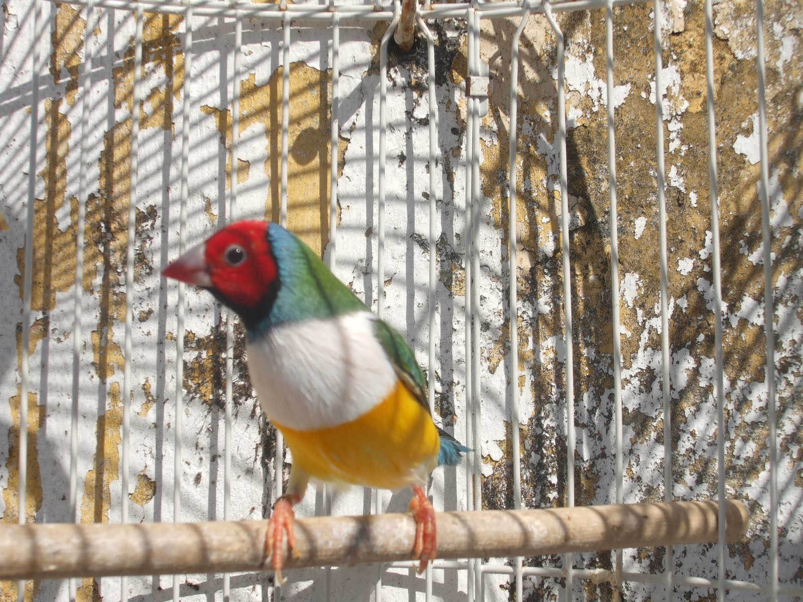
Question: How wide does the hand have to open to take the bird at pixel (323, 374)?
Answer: 0.042 meters

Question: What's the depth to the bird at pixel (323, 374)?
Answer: 0.222 meters

